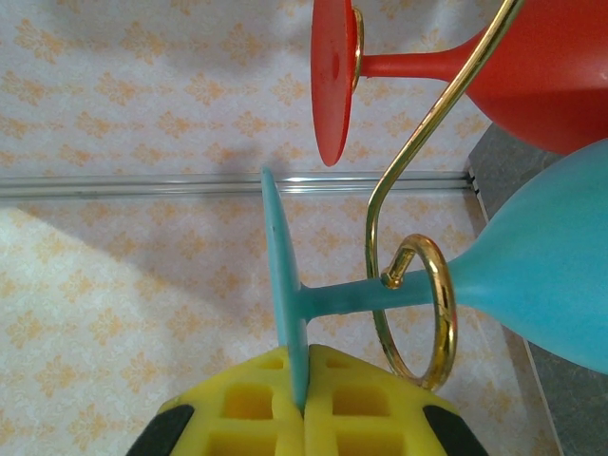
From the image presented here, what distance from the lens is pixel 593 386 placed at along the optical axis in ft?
1.43

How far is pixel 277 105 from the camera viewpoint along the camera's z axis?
1.868 ft

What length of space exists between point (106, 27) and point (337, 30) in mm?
438

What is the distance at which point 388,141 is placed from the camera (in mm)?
658

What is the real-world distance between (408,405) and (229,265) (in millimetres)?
616

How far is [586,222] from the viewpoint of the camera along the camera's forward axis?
0.09m

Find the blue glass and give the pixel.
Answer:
(532, 276)

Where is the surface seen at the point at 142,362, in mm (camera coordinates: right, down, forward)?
(-258, 215, 576)

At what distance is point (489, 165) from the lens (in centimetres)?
63.6

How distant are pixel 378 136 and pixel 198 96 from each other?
0.30 m

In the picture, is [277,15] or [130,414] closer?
[277,15]

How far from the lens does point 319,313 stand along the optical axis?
0.325 feet

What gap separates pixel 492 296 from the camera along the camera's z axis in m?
0.10

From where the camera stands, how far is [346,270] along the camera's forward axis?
66.9 centimetres

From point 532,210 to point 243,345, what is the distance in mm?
560

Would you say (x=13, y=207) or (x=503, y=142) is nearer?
(x=503, y=142)

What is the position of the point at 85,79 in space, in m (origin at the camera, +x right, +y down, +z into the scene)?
(-0.304, -0.199, 0.504)

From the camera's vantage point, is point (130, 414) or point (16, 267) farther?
point (16, 267)
